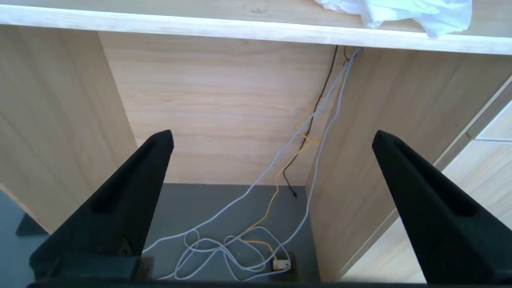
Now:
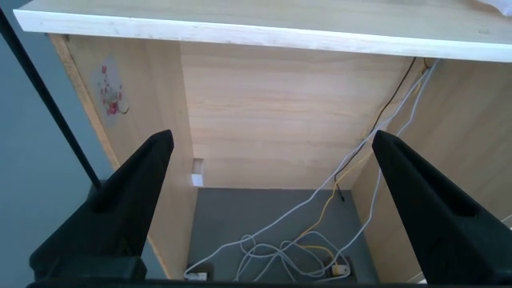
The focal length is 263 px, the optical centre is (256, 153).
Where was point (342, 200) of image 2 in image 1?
[294, 196]
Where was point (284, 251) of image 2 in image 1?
[226, 246]
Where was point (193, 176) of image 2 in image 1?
hidden
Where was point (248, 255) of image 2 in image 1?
[190, 249]
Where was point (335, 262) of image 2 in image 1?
[274, 256]
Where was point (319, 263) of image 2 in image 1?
[261, 258]
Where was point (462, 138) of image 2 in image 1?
[371, 130]
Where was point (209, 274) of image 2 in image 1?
[148, 268]
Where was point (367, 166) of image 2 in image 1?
[314, 161]
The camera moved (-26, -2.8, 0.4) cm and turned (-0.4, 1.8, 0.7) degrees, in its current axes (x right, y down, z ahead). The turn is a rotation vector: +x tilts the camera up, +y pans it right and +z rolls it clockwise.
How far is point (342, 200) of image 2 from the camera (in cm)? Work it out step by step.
In image 1: (294, 196)
Lens distortion: small
Without the rotation = (294, 196) rotated by (0.4, -1.8, -0.7) degrees = (286, 194)
Disparity in x = 286 - 342 = -56 px
Pixels from centre = 286 - 256 = 30 px
Depth = (focal length * move right - pixels from centre * move ahead) / disparity = (263 * (-26) - 30 * 0.4) / (-56) = (-6838 - 12) / (-56) = -6850 / (-56) = 122.3 cm
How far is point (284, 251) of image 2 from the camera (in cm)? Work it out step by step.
In image 1: (226, 246)
Lens distortion: small
Without the rotation = (226, 246) rotated by (0.4, -1.8, -0.7) degrees = (219, 245)
Disparity in x = 219 - 284 = -65 px
Pixels from centre = 219 - 256 = -37 px
Depth = (focal length * move right - pixels from centre * move ahead) / disparity = (263 * (-26) - (-37) * 0.4) / (-65) = (-6838 - (-14.8)) / (-65) = -6823.2 / (-65) = 105.0 cm
